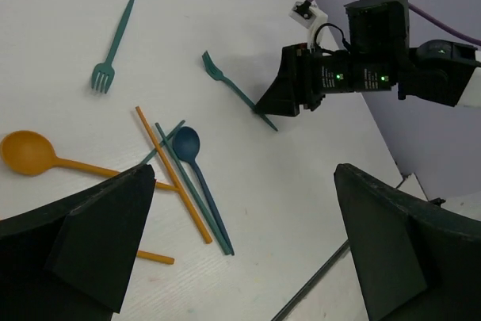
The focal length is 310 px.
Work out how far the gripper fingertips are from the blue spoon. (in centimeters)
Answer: 26.1 cm
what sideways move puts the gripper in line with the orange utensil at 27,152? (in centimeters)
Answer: left 20.3 cm
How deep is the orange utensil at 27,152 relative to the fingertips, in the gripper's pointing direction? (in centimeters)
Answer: 8.3 cm
